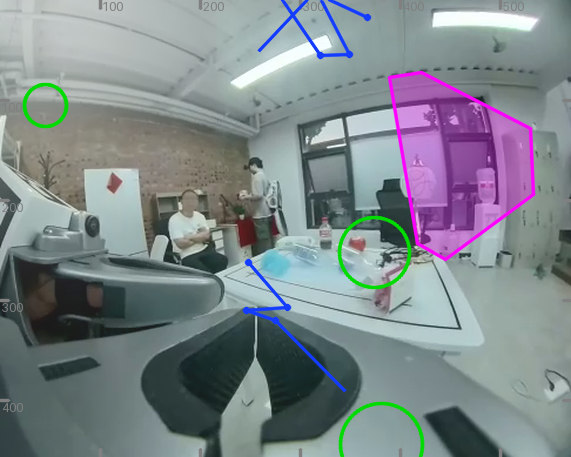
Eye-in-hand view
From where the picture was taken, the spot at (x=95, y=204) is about 1.0 metres away.
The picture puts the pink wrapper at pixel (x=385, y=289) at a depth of 0.4 metres.
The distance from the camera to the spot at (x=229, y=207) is 3.2 metres.
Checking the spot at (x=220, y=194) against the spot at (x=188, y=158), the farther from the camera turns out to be the spot at (x=220, y=194).
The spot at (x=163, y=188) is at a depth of 2.1 metres.
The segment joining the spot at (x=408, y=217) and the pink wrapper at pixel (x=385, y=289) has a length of 2.3 metres.
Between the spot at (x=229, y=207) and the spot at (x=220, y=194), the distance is 0.3 metres.
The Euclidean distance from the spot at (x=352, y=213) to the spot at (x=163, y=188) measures 3.2 metres.
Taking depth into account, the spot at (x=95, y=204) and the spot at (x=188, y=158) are 1.7 metres apart.
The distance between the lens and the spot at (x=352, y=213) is 3.3 metres.
